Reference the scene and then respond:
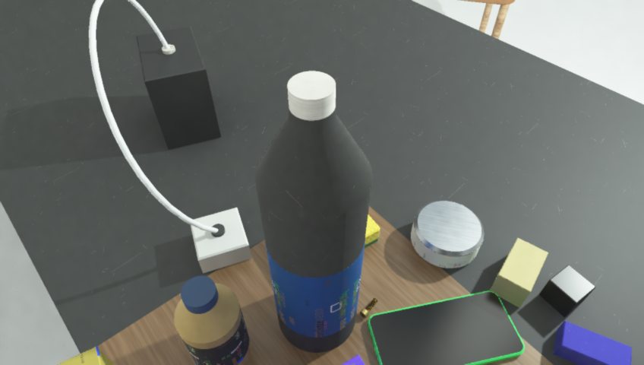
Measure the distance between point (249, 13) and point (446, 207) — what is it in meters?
0.67

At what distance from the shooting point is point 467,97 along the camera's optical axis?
777mm

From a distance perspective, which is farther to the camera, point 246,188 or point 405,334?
point 246,188

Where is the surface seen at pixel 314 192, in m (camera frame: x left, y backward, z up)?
(0.005, -0.298, -0.006)

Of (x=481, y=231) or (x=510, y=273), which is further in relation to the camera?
(x=481, y=231)

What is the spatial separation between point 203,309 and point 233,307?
0.119ft

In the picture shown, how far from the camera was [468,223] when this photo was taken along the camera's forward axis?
54.8cm

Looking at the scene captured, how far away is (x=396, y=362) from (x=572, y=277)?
0.22 metres

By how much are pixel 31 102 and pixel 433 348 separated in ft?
2.49

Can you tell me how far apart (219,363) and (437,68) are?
647 mm

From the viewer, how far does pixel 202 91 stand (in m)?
0.64

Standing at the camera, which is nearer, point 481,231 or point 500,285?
point 500,285

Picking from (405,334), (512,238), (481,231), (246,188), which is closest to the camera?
(405,334)

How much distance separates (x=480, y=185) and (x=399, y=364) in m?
0.30

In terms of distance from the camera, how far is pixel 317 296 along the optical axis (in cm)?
38.4

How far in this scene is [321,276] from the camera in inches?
14.20

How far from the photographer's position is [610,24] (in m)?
2.21

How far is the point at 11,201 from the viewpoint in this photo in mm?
620

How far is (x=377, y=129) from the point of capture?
0.72 metres

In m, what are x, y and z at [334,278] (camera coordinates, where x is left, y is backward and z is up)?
(-0.010, -0.368, -0.079)

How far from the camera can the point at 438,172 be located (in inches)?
25.82

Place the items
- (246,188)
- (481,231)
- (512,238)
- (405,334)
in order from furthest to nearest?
(246,188) → (512,238) → (481,231) → (405,334)

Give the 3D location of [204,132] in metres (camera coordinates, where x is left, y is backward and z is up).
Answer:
(0.181, -0.688, 0.077)
